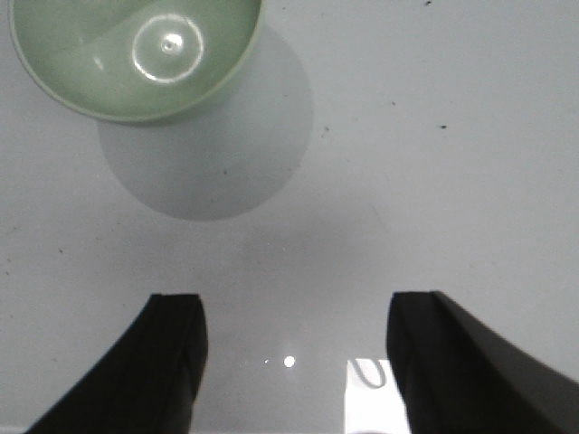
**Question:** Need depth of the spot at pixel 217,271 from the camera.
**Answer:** 26.8 cm

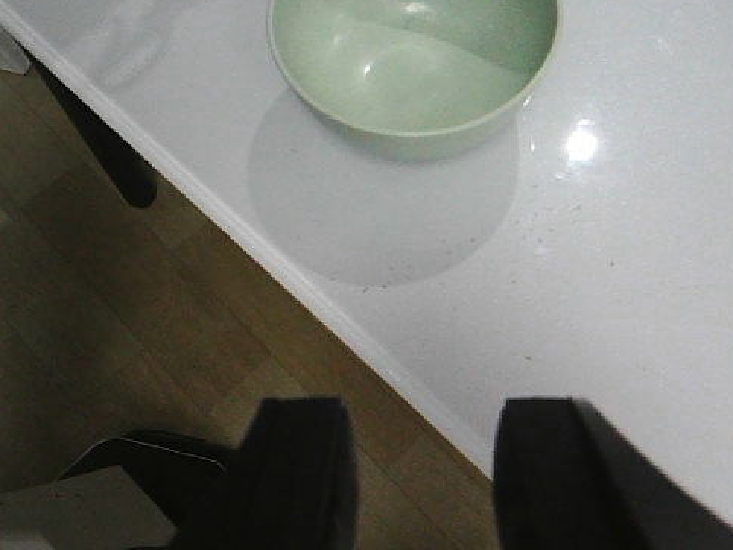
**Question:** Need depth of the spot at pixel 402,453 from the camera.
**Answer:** 108.4 cm

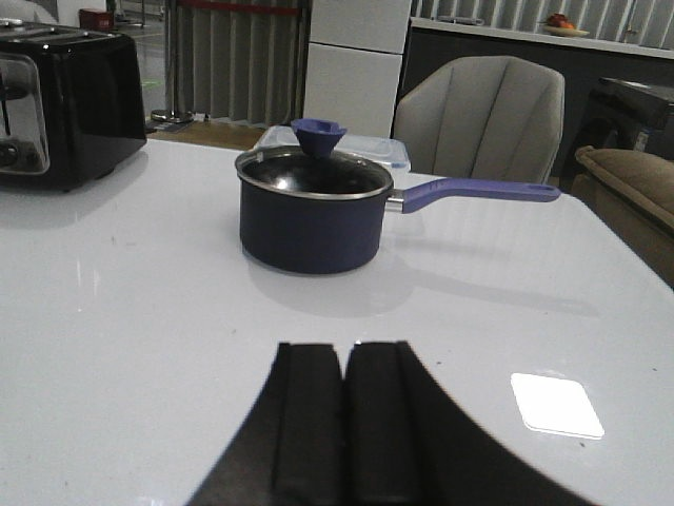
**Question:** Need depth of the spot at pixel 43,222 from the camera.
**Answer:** 57.8 cm

